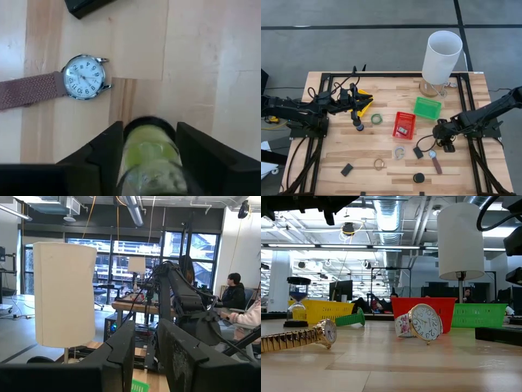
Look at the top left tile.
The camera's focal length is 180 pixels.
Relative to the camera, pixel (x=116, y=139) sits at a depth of 83 mm.
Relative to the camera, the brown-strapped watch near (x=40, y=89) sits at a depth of 157 mm.
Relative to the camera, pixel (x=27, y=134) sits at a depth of 175 mm.
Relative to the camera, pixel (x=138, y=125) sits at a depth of 152 mm.
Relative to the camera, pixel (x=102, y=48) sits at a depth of 156 mm.
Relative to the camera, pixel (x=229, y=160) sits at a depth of 60 mm.
